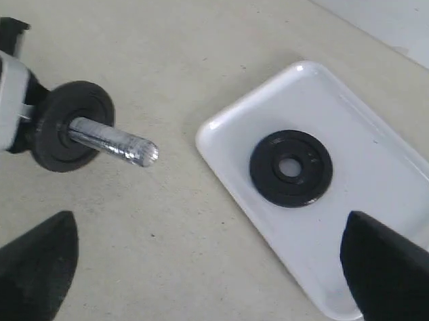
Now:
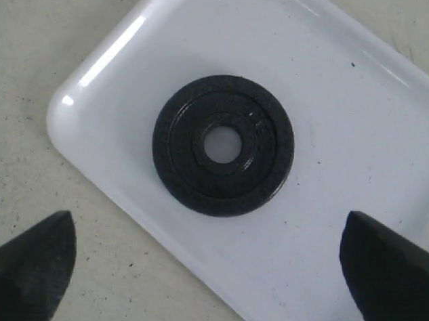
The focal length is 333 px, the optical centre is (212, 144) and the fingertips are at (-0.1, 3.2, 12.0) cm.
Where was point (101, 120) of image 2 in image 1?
[224, 141]
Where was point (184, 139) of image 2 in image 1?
[268, 159]
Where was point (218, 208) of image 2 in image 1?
[281, 199]
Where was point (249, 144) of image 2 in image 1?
[305, 170]
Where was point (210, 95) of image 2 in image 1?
[287, 140]
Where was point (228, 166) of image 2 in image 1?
[291, 178]
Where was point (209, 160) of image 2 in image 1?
[280, 173]
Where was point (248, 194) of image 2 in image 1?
[300, 196]
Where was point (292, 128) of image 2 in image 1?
[332, 166]
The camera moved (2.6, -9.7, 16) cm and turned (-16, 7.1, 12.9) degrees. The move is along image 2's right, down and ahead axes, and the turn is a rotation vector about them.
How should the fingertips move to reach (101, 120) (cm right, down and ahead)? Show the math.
Match in image 1: (224, 141)
Lens distortion: small
With the camera's turn undone = (224, 141) rotated by (16, -7.1, -12.9) degrees = (170, 48)
Parallax in y = 48 - 120 = -72 px
Pixels from centre = 48 - 144 = -96 px
Depth = (focal length * move down - pixels from centre * move ahead) / parallax = (333 * (-9.7) - (-96) * 16) / (-72) = (-3230.1 - (-1536)) / (-72) = -1694.1 / (-72) = 23.5 cm
Right of the camera = (x - centre x) * depth / focal length = (101 - 212) * 23.5 / 333 = -7.8 cm
Down from the camera = (y - centre y) * depth / focal length = (120 - 144) * 23.5 / 333 = -1.7 cm
Offset = (right, down, depth) - fingertips = (-7.8, -1.7, 23.5) - (-0.1, 3.2, 12.0) = (-7.7, -4.9, 11.5) cm
Between the fingers? no
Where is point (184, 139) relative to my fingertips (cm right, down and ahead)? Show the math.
Match in image 1: (268, 159)
Lens distortion: small
With the camera's turn undone = (268, 159) rotated by (16, -7.1, -12.9) degrees = (219, 57)
Parallax in y = 57 - 139 = -82 px
Pixels from centre = 57 - 144 = -87 px
Depth = (focal length * move down - pixels from centre * move ahead) / parallax = (333 * (-9.7) - (-87) * 16) / (-82) = (-3230.1 - (-1392)) / (-82) = -1838.1 / (-82) = 22.4 cm
Right of the camera = (x - centre x) * depth / focal length = (184 - 212) * 22.4 / 333 = -1.9 cm
Down from the camera = (y - centre y) * depth / focal length = (139 - 144) * 22.4 / 333 = -0.3 cm
Offset = (right, down, depth) - fingertips = (-1.9, -0.3, 22.4) - (-0.1, 3.2, 12.0) = (-1.8, -3.5, 10.4) cm
Between the fingers? no
